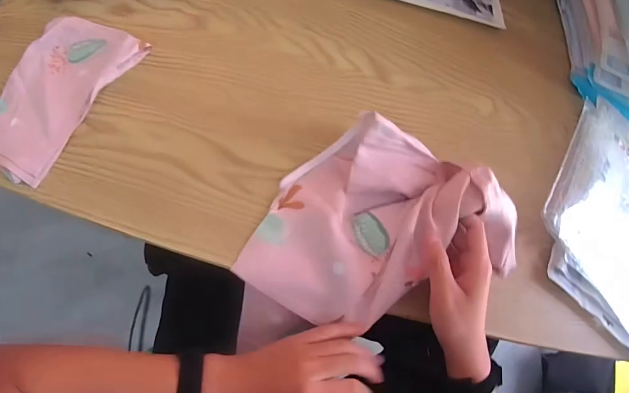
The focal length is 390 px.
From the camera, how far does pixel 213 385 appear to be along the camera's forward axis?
311 millimetres

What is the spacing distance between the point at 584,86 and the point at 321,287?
49.1 cm

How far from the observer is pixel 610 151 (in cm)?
44.1

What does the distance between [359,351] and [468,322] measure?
0.104m

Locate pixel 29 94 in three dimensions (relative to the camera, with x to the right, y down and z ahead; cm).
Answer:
(-36.6, -13.7, 39.8)

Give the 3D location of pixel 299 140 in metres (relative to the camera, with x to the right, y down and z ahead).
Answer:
(-0.016, -0.062, 0.428)

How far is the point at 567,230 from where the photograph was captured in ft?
1.312

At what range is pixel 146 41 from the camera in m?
0.446

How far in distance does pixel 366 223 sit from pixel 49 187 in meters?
0.357

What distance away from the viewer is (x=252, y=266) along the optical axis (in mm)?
382

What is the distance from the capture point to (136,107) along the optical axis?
417 millimetres

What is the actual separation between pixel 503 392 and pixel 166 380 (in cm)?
121.2

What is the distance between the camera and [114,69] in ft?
1.362

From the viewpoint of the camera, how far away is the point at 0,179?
369 millimetres

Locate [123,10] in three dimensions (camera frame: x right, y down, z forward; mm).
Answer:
(-261, -268, 461)

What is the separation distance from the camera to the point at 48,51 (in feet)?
1.359

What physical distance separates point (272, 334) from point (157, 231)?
0.169 meters
